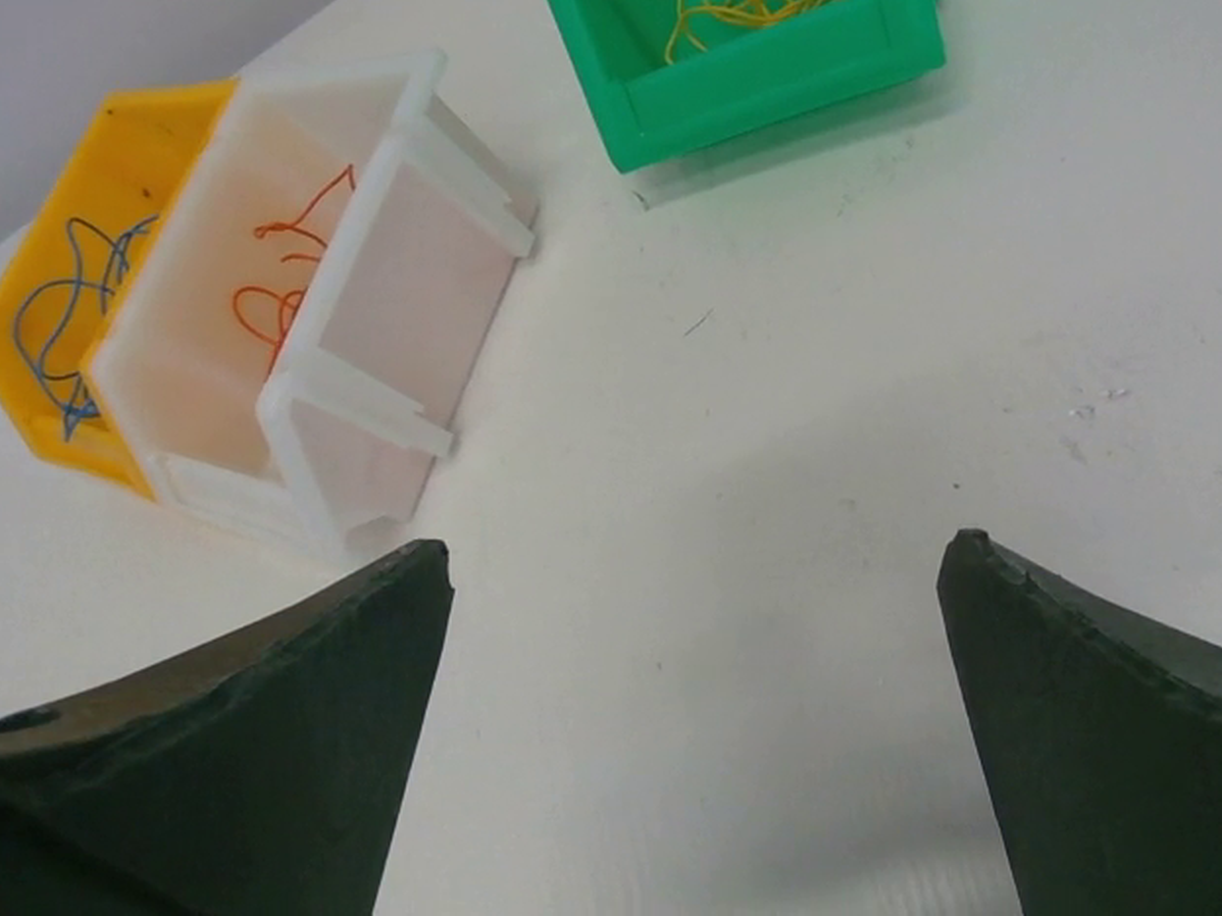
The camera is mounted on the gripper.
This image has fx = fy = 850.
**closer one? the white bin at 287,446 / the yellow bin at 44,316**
white bin

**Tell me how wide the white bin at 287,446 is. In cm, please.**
13.4

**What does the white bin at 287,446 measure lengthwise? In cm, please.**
19.9

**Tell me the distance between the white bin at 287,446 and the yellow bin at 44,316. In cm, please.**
22.4

